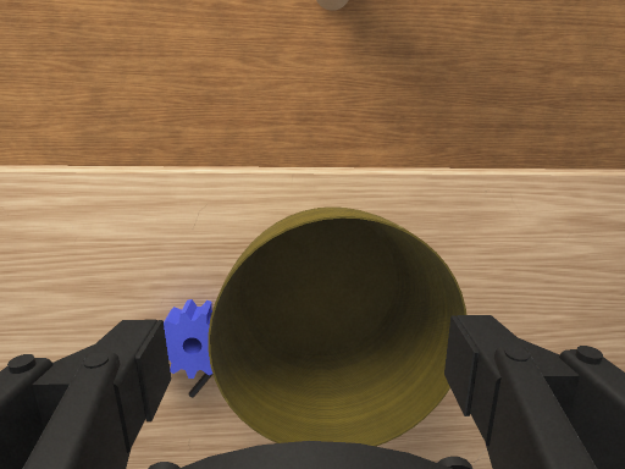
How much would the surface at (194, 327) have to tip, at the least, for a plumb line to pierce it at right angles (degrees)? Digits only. 0
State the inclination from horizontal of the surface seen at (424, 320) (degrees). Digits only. 80
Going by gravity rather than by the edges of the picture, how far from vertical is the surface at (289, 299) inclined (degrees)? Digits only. 90
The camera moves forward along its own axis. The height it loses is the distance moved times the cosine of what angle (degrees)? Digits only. 15
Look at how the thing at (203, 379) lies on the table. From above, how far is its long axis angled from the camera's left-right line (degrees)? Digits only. 51
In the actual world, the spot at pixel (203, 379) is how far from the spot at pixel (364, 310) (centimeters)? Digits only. 13.6
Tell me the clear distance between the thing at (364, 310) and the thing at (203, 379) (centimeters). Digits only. 4.8
